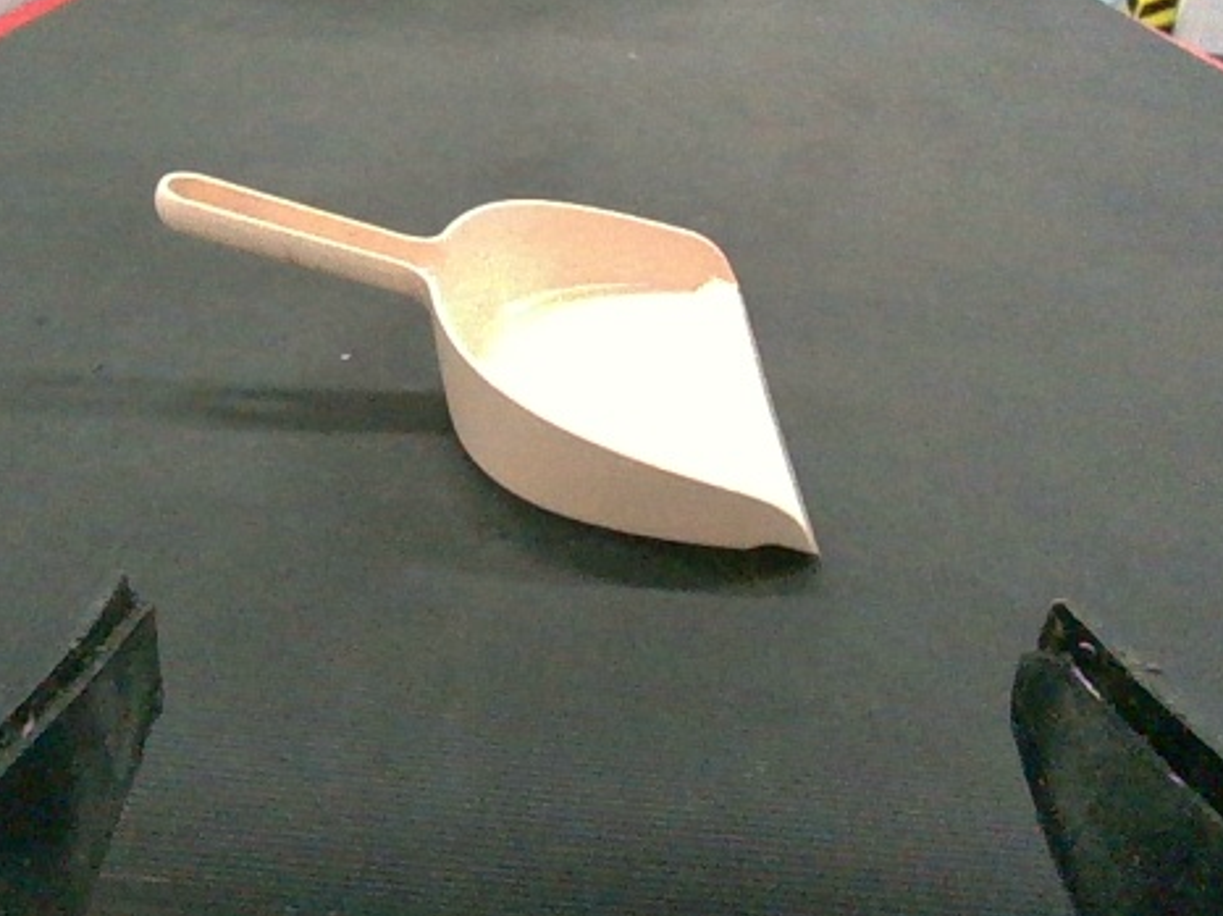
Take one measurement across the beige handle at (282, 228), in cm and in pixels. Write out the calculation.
Physical span ≈ 12.0 cm
Endpoints: (155, 193), (425, 269)
Span in the image = √((425 − 155)² + (269 − 193)²) = 280 px
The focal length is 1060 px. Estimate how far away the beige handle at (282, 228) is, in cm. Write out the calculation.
Distance from the camera = focal length × physical span ÷ span in the image = 1060 × 12.0 ÷ 280 = 45.4 cm
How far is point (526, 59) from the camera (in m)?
1.065
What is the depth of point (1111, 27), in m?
1.272
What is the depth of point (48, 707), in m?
0.081
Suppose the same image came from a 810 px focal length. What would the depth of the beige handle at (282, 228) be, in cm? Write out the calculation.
Distance from the camera = focal length × physical span ÷ span in the image = 810 × 12.0 ÷ 280 = 34.7 cm
